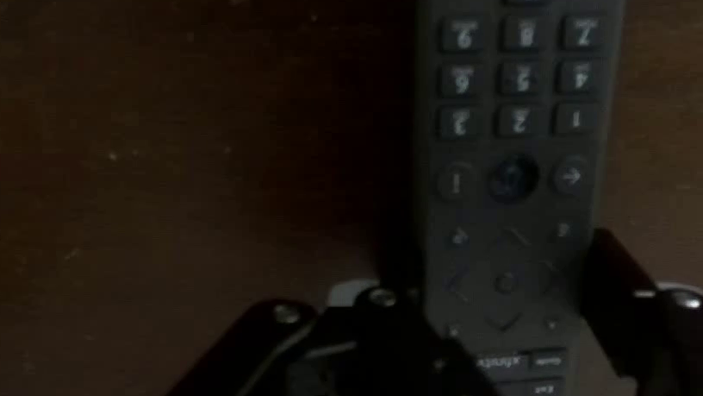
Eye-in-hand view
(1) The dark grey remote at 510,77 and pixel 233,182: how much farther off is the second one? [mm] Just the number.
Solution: 30
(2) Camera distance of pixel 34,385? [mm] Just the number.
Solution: 177
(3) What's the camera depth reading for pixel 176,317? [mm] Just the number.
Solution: 173
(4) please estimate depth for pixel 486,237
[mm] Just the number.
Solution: 147
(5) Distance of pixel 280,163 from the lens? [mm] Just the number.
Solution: 161
